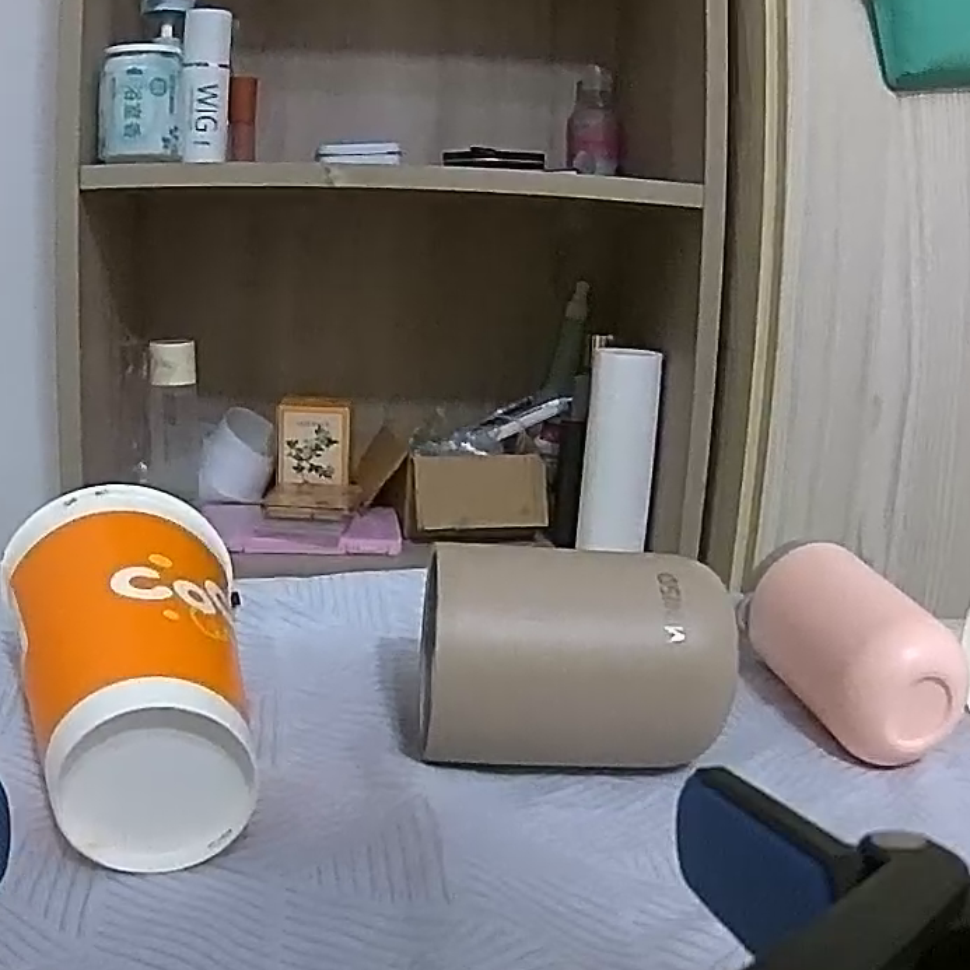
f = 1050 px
1. If a robot sorting these two by position mixed up its rule and ordered them left-to-right instead of right-to-left, which comes first, the orange paper cup or the pink tumbler? Return JSON.
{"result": "the orange paper cup"}
2. Sorting the pink tumbler and the orange paper cup by pixel x in ascending order, which comes first, the orange paper cup or the pink tumbler? Return JSON.
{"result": "the orange paper cup"}
